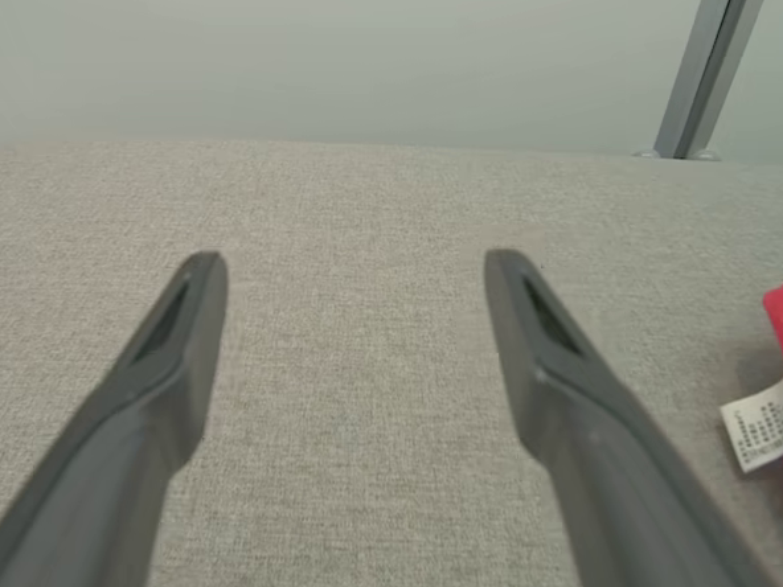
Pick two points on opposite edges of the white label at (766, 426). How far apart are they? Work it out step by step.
Real size ≈ 2.5 cm
Endpoints: (751, 395), (782, 457)
Apparent size = √((782 − 751)² + (457 − 395)²) = 69 px
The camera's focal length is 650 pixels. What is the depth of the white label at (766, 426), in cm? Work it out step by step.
Distance from the camera = focal length × real size ÷ apparent size = 650 × 2.5 ÷ 69 = 23.6 cm
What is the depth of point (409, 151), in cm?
44.8
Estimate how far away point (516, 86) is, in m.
0.72
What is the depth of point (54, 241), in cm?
33.1
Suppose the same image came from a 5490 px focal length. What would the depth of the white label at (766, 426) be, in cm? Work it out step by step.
Distance from the camera = focal length × real size ÷ apparent size = 5490 × 2.5 ÷ 69 = 198.9 cm
